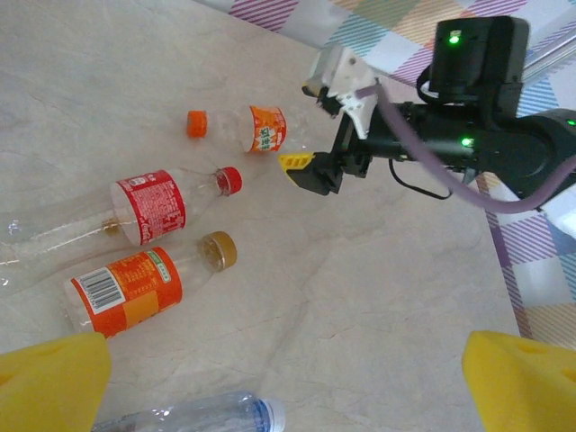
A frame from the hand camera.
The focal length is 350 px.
Prompt: Once the picture is rotated 180 degrees, which would have the smaller top-origin y pixel value, the red cap at column 229, row 175 or the white cap at column 274, row 407?
Response: the white cap

Prompt: Which of the red cap at column 229, row 175 or the white cap at column 274, row 407 has the larger y coordinate if y increases upward in the image?
Response: the red cap

